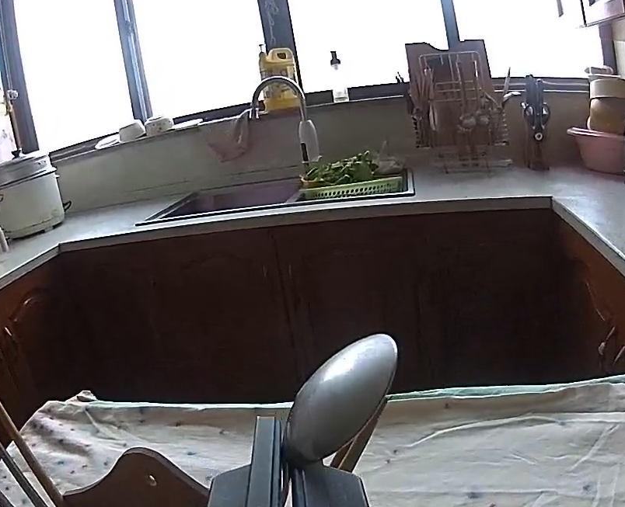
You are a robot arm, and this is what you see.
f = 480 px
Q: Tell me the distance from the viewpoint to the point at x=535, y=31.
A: 1.61 metres
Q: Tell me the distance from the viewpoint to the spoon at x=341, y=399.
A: 0.10 metres
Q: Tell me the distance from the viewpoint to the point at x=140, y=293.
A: 1.39 metres
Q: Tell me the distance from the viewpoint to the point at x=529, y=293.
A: 1.17 metres
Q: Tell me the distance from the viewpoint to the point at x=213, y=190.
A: 1.78 metres
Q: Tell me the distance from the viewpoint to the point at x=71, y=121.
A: 2.08 metres
